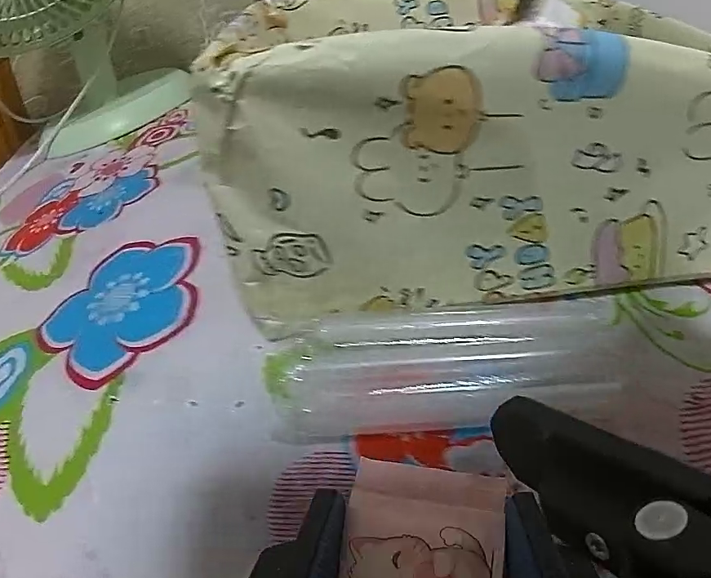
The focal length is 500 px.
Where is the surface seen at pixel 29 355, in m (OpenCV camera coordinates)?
(-0.146, 0.022, 0.188)

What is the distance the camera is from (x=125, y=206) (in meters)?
0.278

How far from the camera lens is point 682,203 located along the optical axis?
14.4 cm

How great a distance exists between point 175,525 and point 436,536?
0.074 metres

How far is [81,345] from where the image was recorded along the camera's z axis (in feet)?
0.614

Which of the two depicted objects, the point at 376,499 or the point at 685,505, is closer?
the point at 685,505

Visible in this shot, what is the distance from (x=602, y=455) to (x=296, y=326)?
0.117 m

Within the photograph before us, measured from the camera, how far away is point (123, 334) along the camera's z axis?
18.9cm

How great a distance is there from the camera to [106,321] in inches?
7.72

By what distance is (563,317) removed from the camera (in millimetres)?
167

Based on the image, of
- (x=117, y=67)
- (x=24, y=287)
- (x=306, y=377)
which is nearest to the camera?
(x=306, y=377)

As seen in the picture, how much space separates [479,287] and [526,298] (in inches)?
0.83

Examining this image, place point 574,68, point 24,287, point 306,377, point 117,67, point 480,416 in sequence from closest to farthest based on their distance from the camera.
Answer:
1. point 574,68
2. point 480,416
3. point 306,377
4. point 24,287
5. point 117,67

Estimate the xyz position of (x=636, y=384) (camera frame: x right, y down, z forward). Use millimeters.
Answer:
(90, 29, 142)

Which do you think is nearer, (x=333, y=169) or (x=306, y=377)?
(x=333, y=169)

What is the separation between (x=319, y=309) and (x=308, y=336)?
0.016 metres

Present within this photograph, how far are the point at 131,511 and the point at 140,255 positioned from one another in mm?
137

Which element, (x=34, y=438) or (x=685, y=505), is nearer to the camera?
(x=685, y=505)

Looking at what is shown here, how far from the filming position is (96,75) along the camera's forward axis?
400mm

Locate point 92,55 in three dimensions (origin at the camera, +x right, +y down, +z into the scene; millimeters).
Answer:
(-249, -227, 390)

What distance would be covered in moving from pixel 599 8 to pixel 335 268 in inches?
8.68

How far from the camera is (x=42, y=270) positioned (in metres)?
0.241

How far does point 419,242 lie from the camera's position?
0.147 m
